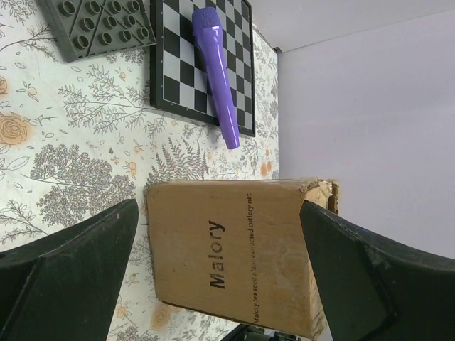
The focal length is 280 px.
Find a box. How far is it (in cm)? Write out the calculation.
Pixel: (231, 261)
Endpoints: (242, 181), (242, 322)
Span in the image = 322 - 181 = 141 px
Actual span ~ 16.5 cm
Depth = focal length * actual span / span in the image = 280 * 16.5 / 141 = 32.8 cm
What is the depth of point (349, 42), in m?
0.789
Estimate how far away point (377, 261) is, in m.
0.077
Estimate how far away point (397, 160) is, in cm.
71.4
